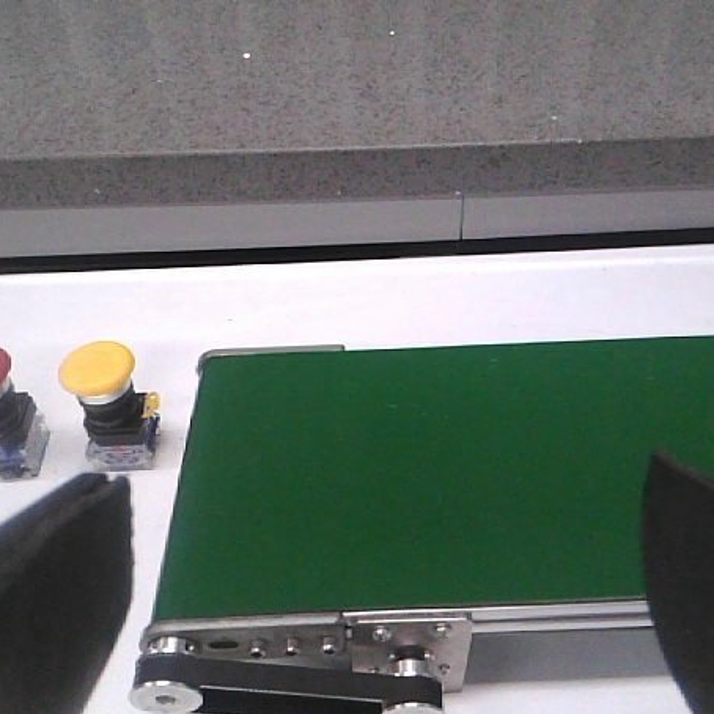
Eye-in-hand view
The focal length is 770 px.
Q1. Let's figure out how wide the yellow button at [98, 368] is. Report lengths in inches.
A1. 1.4

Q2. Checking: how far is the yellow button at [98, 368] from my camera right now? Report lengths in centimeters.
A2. 40.7

